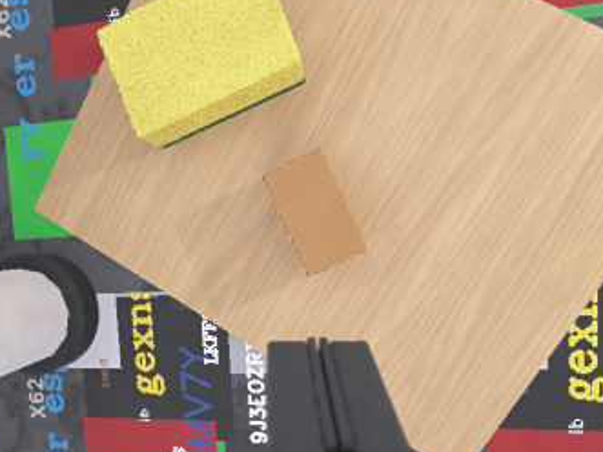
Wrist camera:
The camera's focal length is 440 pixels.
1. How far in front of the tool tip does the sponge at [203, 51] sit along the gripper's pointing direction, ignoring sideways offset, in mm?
Close to 209 mm.
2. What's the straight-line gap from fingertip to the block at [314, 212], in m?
Approximately 0.178 m.
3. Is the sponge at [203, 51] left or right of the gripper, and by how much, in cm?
4.8 cm to the left, more or less.
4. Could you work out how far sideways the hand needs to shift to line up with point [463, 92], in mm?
That's 111 mm to the right.
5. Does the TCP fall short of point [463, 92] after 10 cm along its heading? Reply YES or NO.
YES
